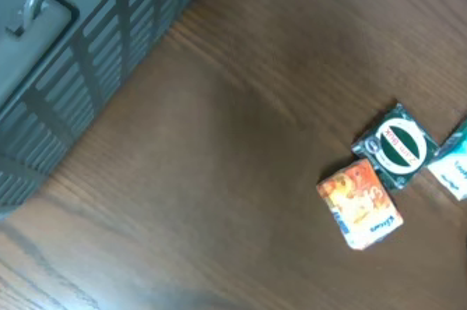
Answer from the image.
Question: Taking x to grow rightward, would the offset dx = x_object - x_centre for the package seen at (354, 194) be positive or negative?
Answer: Positive.

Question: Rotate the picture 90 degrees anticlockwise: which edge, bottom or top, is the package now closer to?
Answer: Top.

